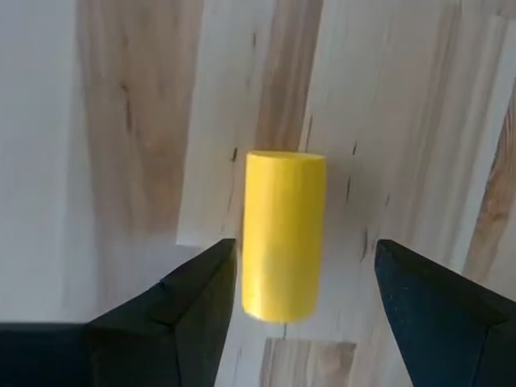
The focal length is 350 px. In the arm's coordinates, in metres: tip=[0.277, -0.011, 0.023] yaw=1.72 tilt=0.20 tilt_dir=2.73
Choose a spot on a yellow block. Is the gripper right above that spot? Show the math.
Yellow block: at (283, 233)
Where the gripper would land: (304, 243)
Offset right in the picture ~ -0.007 m
Offset up in the picture ~ 0.004 m
Picture right, in the arm's axes = (cos(yaw), sin(yaw)) = (cos(1.72), sin(1.72)) = (-0.149, 0.989)
Picture up, in the arm's axes = (-sin(yaw), cos(yaw)) = (-0.989, -0.149)
Move = offset right * picture right + offset up * picture up = -0.007 * (-0.149, 0.989) + 0.004 * (-0.989, -0.149) = (-0.003, -0.008) m
Target = tip + move = (0.277, -0.011) + (-0.003, -0.008) = (0.274, -0.019) m
Distance to move = sqrt((-0.003)**2 + (-0.008)**2) = 0.009 m
Lined up (within 0.02 m)? 0.009 < 0.02, so yes
